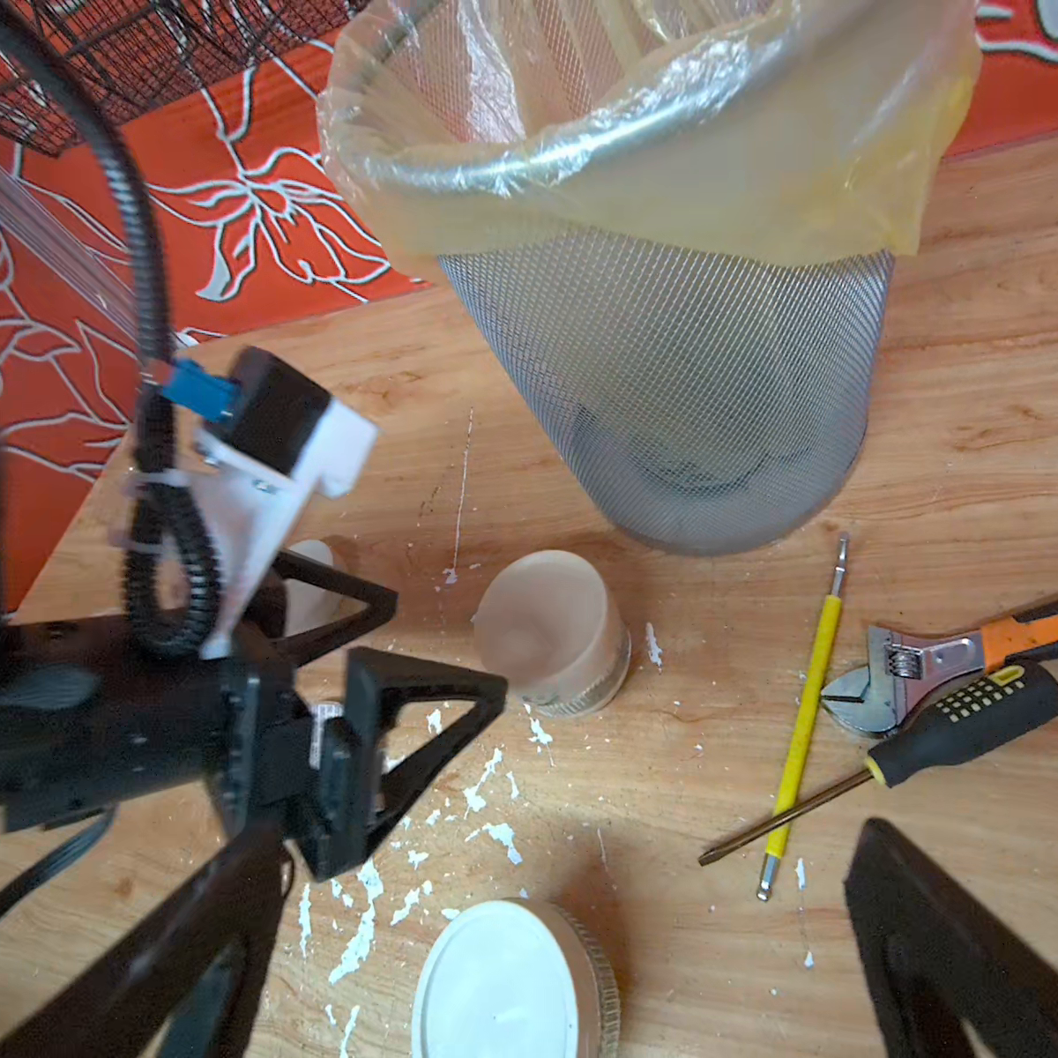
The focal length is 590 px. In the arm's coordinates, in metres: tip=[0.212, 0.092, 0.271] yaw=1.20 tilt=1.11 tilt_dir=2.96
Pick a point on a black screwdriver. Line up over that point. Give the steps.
Black screwdriver: pixel (957, 724)
Going straight down, the gripper lands at: (760, 932)
Gap right in the picture ~ 0.111 m
Gap up in the picture ~ 0.079 m
Picture right, in the arm's axes = (cos(yaw), sin(yaw)) = (cos(1.20), sin(1.20)) = (0.362, 0.932)
Picture up, in the arm's axes = (-sin(yaw), cos(yaw)) = (-0.932, 0.362)
Move = gap right * picture right + gap up * picture up = 0.111 * (0.362, 0.932) + 0.079 * (-0.932, 0.362) = (-0.033, 0.132) m
Target = tip + move = (0.212, 0.092) + (-0.033, 0.132) = (0.179, 0.224) m
Length of the move = sqrt((-0.033)**2 + 0.132**2) = 0.136 m
Lined up already (within 0.02 m)? 0.136 >= 0.02, so no
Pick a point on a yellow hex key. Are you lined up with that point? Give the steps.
Yellow hex key: pixel (807, 706)
Going straight down, the gripper lands at: (760, 932)
Gap right in the picture ~ 0.043 m
Gap up in the picture ~ 0.098 m
Picture right, in the arm's axes = (cos(yaw), sin(yaw)) = (cos(1.20), sin(1.20)) = (0.362, 0.932)
Picture up, in the arm's axes = (-sin(yaw), cos(yaw)) = (-0.932, 0.362)
Move = gap right * picture right + gap up * picture up = 0.043 * (0.362, 0.932) + 0.098 * (-0.932, 0.362) = (-0.076, 0.076) m
Target = tip + move = (0.212, 0.092) + (-0.076, 0.076) = (0.136, 0.168) m
Length of the move = sqrt((-0.076)**2 + 0.076**2) = 0.107 m
Lined up (within 0.02 m)? 0.107 >= 0.02, so no
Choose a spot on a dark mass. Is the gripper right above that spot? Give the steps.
Dark mass: pixel (702, 468)
Going straight down, the gripper lands at: (760, 932)
Gap right in the picture ~ 0.009 m, after correcting for the viewing angle (in raw pixels, the point is left of the landing spot)
Gap up in the picture ~ 0.232 m
Picture right, in the arm's axes = (cos(yaw), sin(yaw)) = (cos(1.20), sin(1.20)) = (0.362, 0.932)
Picture up, in the arm's axes = (-sin(yaw), cos(yaw)) = (-0.932, 0.362)
Move = gap right * picture right + gap up * picture up = 0.009 * (0.362, 0.932) + 0.232 * (-0.932, 0.362) = (-0.213, 0.092) m
Target = tip + move = (0.212, 0.092) + (-0.213, 0.092) = (-0.001, 0.184) m
Length of the move = sqrt((-0.213)**2 + 0.092**2) = 0.232 m
Lined up (within 0.02 m)? 0.232 >= 0.02, so no
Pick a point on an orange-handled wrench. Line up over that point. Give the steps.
Orange-handled wrench: pixel (1023, 641)
Going straight down, the gripper lands at: (760, 932)
Gap right in the picture ~ 0.156 m
Gap up in the picture ~ 0.120 m
Picture right, in the arm's axes = (cos(yaw), sin(yaw)) = (cos(1.20), sin(1.20)) = (0.362, 0.932)
Picture up, in the arm's axes = (-sin(yaw), cos(yaw)) = (-0.932, 0.362)
Move = gap right * picture right + gap up * picture up = 0.156 * (0.362, 0.932) + 0.120 * (-0.932, 0.362) = (-0.055, 0.189) m
Target = tip + move = (0.212, 0.092) + (-0.055, 0.189) = (0.157, 0.281) m
Length of the move = sqrt((-0.055)**2 + 0.189**2) = 0.197 m
Lined up already (within 0.02 m)? 0.197 >= 0.02, so no
